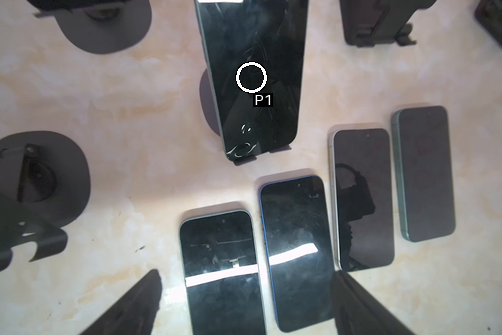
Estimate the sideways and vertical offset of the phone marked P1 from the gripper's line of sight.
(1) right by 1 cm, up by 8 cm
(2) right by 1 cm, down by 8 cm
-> 1
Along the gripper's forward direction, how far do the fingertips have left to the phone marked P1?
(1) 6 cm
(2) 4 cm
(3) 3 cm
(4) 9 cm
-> 4
